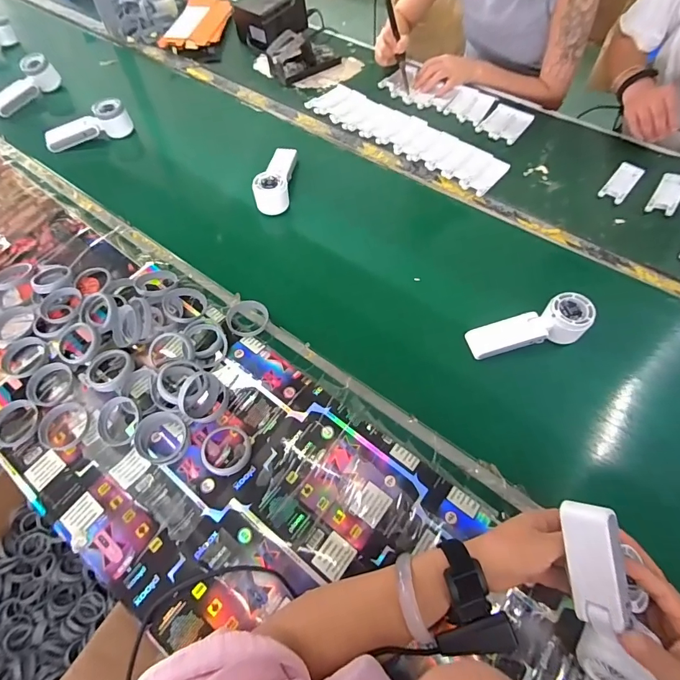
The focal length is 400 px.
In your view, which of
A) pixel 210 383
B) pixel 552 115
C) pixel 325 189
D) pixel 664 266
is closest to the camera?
pixel 210 383

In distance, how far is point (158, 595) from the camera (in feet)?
1.390

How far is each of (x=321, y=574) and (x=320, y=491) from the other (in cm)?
8.4

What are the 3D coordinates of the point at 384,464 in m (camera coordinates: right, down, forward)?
(0.053, 0.147, 0.477)

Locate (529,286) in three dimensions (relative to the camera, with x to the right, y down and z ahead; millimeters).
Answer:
(308, -88, 653)

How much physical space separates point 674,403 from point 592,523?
45.9 cm

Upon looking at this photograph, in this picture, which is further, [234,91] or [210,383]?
[234,91]

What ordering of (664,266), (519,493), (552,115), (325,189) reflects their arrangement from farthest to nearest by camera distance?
1. (552,115)
2. (325,189)
3. (664,266)
4. (519,493)

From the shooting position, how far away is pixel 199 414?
513mm

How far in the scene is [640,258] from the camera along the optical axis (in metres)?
0.638

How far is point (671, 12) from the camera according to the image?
76.5 cm

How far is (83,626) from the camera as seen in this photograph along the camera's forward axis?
2.997 ft

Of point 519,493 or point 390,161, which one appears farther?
point 390,161

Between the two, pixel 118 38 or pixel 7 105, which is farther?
pixel 118 38

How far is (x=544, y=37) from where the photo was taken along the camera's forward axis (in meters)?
0.848

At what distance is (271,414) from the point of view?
20.24 inches

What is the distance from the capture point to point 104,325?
0.568m

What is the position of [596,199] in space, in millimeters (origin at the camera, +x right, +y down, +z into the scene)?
(451, -246, 705)

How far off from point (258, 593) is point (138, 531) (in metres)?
0.153

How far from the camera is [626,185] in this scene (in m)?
0.711

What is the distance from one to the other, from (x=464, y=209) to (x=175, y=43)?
82.1 cm

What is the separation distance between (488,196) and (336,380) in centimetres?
44.8

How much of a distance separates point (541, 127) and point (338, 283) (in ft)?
1.726
